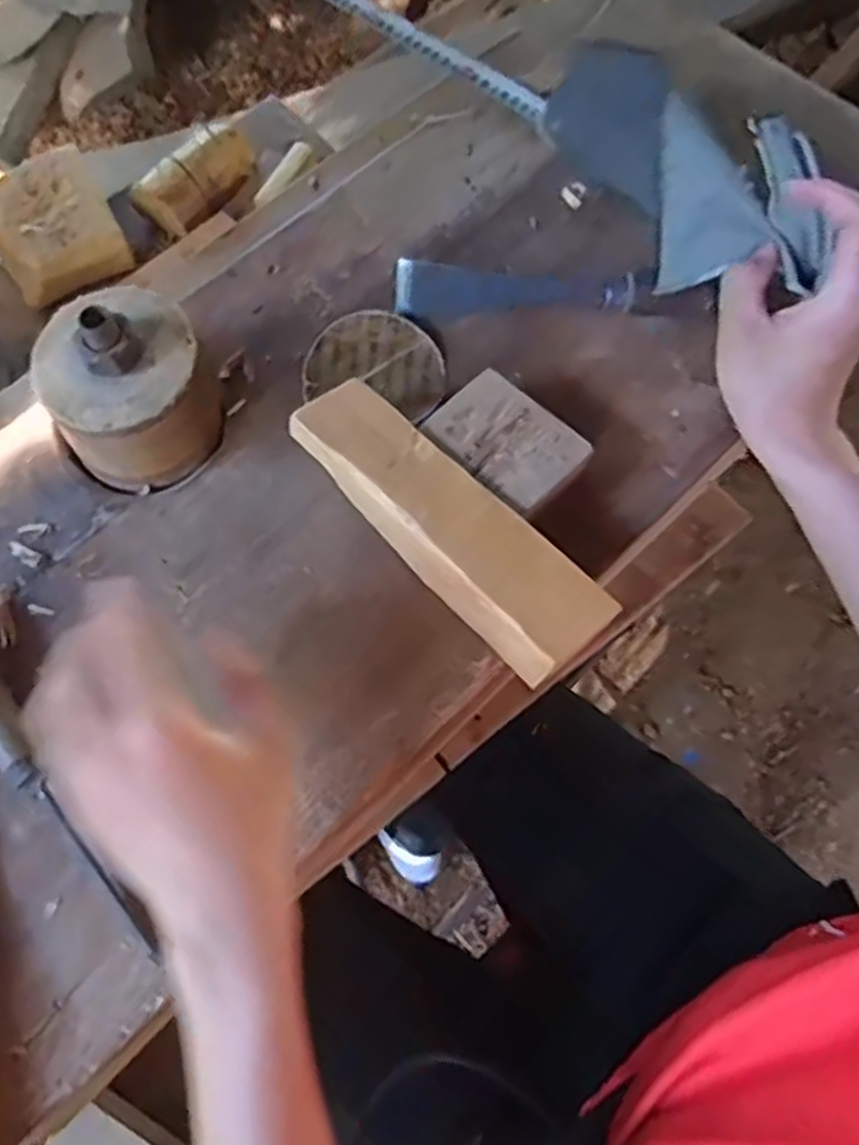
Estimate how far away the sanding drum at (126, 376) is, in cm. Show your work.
Opposite edges: (81, 295), (175, 484)
Physical size ≈ 13.1 cm
Size in pixels = √((175 − 81)² + (484 − 295)²) = 211 px
Focal length ≈ 820 px
Depth = focal length × physical size / size in pixels = 820 × 13.1 / 211 = 50.9 cm
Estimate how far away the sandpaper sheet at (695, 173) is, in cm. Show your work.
Opposite edges: (543, 115), (830, 254)
Physical size ≈ 19.1 cm
Size in pixels = √((830 − 543)² + (254 − 115)²) = 319 px
Depth = focal length × physical size / size in pixels = 820 × 19.1 / 319 = 49.1 cm
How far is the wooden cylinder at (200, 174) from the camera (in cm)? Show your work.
Opposite edges: (145, 215), (245, 137)
Physical size ≈ 11.4 cm
Size in pixels = √((245 − 145)² + (215 − 137)²) = 127 px
Depth = focal length × physical size / size in pixels = 820 × 11.4 / 127 = 73.6 cm
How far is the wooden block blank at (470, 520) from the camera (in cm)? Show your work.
Opposite edges: (320, 395), (580, 651)
Physical size ≈ 21.3 cm
Size in pixels = √((580 − 320)² + (651 − 395)²) = 365 px
Depth = focal length × physical size / size in pixels = 820 × 21.3 / 365 = 47.9 cm
